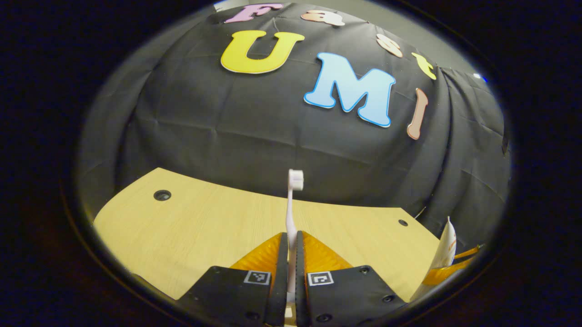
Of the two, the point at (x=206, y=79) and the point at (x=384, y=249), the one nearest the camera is the point at (x=384, y=249).
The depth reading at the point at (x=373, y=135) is 59 cm.
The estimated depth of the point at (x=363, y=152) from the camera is 62 cm.
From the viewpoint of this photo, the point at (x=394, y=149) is 60 cm away.
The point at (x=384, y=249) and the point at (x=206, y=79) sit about 95 cm from each other.
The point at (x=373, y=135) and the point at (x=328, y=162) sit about 27 cm from each other.
